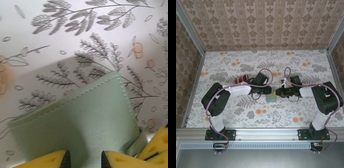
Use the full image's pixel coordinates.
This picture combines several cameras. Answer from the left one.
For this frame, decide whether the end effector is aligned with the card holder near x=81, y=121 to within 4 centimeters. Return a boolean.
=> True
